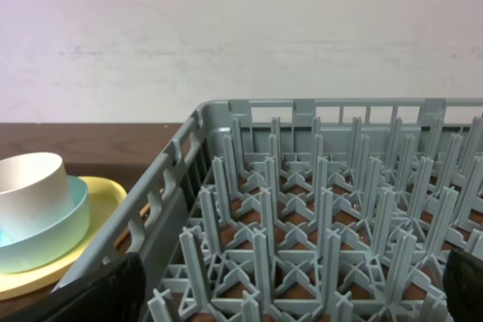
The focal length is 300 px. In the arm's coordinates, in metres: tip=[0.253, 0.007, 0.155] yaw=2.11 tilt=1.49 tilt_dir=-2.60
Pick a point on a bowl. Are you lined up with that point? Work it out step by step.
Bowl: at (20, 256)
Spot straight below the gripper: below the image
Gap right in the image: about -0.254 m
Gap up in the image: about 0.134 m
Image right, in the arm's axes = (cos(yaw), sin(yaw)) = (cos(2.11), sin(2.11)) = (-0.513, 0.858)
Image up, in the arm's axes = (-sin(yaw), cos(yaw)) = (-0.858, -0.513)
Move = gap right * image right + gap up * image up = -0.254 * (-0.513, 0.858) + 0.134 * (-0.858, -0.513) = (0.015, -0.287) m
Goal = tip + move = (0.253, 0.007) + (0.015, -0.287) = (0.268, -0.280) m
Distance to move = sqrt(0.015^2 + (-0.287)^2) = 0.287 m
Lined up (within 0.02 m)? 0.287 >= 0.02, so no
